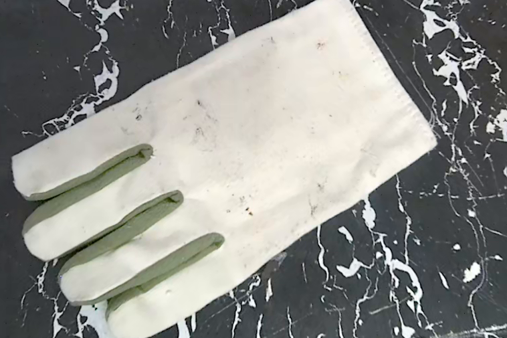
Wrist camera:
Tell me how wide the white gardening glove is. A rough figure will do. 13 centimeters
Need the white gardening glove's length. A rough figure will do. 24 centimeters
